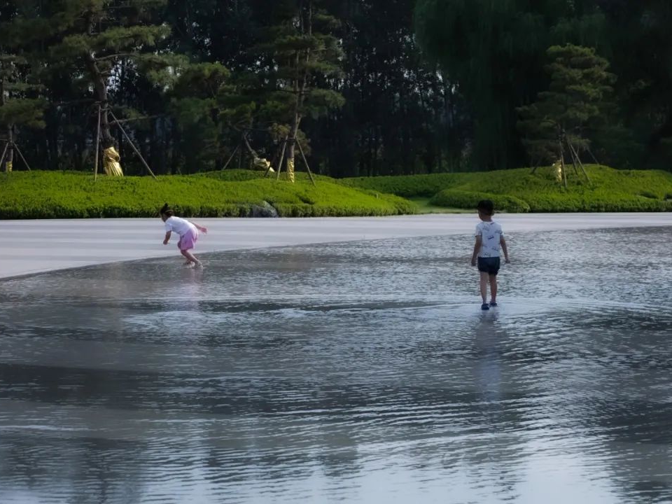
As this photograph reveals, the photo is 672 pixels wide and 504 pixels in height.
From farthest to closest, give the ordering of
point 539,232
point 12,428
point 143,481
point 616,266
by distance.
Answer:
point 539,232
point 616,266
point 12,428
point 143,481

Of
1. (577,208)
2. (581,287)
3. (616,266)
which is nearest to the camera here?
(581,287)

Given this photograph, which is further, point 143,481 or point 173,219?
point 173,219

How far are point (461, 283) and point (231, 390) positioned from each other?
290 inches

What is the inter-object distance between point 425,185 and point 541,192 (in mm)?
8412

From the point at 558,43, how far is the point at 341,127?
1825 cm

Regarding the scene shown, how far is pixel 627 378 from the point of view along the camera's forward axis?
8.52m

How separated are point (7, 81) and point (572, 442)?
40148mm

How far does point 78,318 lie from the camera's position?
11925 millimetres

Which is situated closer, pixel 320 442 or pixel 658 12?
pixel 320 442

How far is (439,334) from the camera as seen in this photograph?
10759 mm

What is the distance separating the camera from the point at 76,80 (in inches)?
1632

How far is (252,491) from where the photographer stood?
5550 millimetres

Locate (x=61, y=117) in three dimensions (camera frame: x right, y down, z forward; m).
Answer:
(-12.47, -6.10, 58.41)

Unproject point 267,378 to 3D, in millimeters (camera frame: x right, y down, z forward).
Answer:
(-456, 845, 8566)

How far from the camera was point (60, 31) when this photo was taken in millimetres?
41319

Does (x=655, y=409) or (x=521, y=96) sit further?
(x=521, y=96)

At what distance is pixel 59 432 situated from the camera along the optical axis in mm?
6765

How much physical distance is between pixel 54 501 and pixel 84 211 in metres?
29.7

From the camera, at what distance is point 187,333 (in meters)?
10.9

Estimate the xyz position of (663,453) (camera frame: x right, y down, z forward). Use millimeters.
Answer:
(1608, 987, 6269)

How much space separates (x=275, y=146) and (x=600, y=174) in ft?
49.5

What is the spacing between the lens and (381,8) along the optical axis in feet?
208
